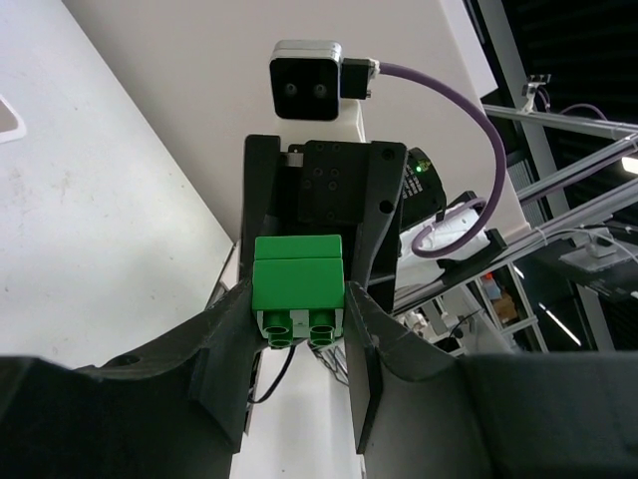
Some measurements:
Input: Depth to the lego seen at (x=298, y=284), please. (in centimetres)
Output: 13.5 centimetres
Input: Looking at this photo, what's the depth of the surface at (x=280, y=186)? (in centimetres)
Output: 24.0 centimetres
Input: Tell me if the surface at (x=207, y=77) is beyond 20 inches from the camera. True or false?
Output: true
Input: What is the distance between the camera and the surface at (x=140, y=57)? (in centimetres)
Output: 67.4 centimetres
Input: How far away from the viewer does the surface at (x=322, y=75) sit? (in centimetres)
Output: 22.9 centimetres
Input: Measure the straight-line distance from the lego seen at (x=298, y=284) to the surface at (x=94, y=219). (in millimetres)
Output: 384 millimetres
